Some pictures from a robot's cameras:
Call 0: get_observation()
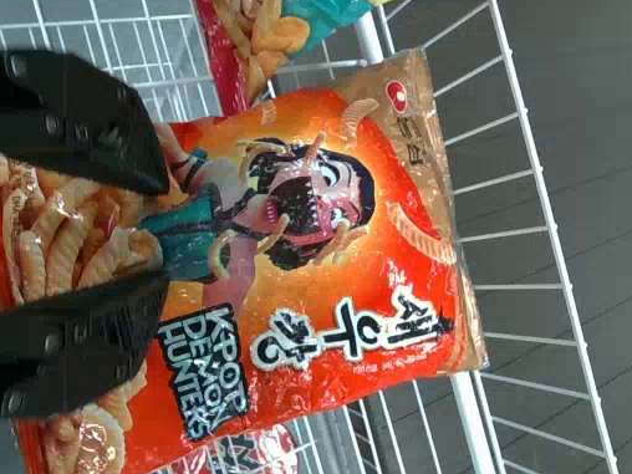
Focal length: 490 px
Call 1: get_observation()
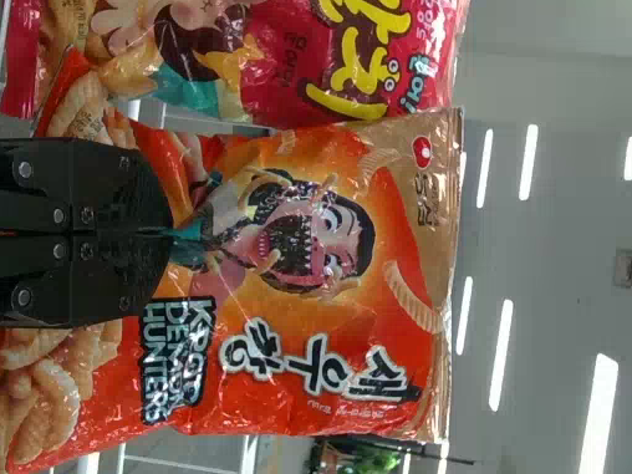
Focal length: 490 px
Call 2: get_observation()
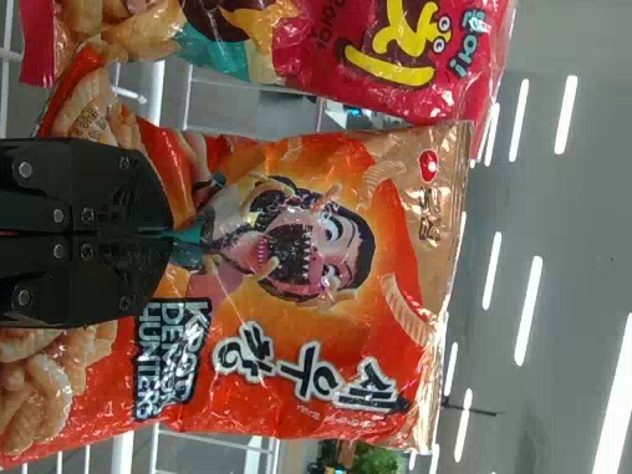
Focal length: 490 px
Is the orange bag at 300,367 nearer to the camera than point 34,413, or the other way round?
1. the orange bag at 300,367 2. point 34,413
2
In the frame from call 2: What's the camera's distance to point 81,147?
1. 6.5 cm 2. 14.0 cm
2
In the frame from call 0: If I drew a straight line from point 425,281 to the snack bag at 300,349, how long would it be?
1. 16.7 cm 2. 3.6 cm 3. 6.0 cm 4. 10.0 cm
3
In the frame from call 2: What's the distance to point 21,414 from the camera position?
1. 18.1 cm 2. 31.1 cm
1
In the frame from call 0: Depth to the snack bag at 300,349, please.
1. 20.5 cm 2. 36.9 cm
1
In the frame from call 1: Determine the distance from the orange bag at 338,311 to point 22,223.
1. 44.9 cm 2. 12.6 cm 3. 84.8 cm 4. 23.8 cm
2
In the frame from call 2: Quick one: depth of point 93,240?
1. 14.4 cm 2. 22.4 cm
1
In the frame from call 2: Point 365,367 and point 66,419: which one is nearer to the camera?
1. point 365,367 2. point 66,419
2
